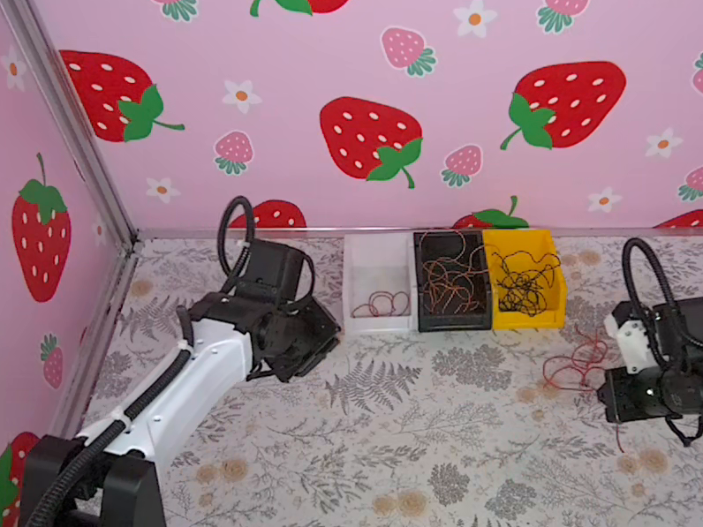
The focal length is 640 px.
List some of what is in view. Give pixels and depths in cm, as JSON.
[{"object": "red cable in white bin", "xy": [377, 303], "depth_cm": 111.1}, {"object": "black plastic storage bin", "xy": [450, 269], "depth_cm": 113.7}]
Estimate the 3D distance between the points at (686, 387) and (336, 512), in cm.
49.8
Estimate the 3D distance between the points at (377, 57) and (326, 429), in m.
0.578
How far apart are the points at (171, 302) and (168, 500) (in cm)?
36.5
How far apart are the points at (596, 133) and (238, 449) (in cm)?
78.8
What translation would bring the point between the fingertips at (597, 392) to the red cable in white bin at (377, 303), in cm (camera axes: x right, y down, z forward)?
-31.0, -12.0, 22.5
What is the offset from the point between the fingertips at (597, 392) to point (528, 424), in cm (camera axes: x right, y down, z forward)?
-7.5, 6.3, 9.7
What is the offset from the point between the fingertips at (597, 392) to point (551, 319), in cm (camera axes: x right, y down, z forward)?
-2.1, -9.3, 17.8
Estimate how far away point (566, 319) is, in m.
1.085
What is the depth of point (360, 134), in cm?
111.9
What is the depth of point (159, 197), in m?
1.205
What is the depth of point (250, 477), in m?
0.928
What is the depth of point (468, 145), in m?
1.131
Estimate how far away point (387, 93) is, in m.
1.045
